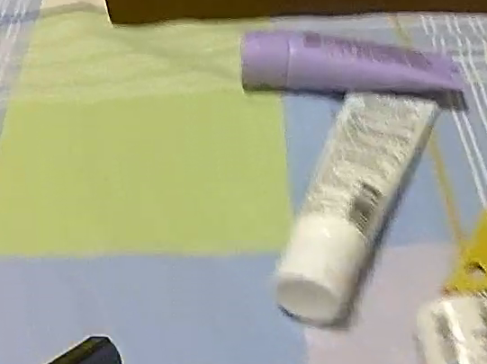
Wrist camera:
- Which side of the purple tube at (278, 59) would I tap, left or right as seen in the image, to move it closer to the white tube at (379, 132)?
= left
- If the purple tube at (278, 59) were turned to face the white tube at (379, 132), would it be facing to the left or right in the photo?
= right
